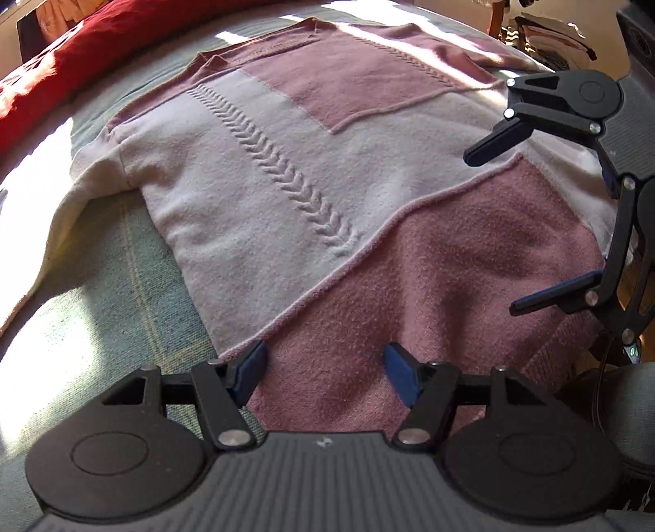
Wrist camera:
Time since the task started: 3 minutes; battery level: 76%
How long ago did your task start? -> The task started 3 minutes ago.
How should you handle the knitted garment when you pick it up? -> Grip the fabric gently and lift it slowly so the knit doesn't stretch or snag.
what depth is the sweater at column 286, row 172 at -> About 8.2 inches.
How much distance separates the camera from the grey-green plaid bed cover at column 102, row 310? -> About 6.7 inches.
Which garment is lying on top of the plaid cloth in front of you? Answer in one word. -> Sweater
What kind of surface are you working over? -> A grey-green plaid cover
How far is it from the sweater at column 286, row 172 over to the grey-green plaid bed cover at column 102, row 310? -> About 6.5 inches.
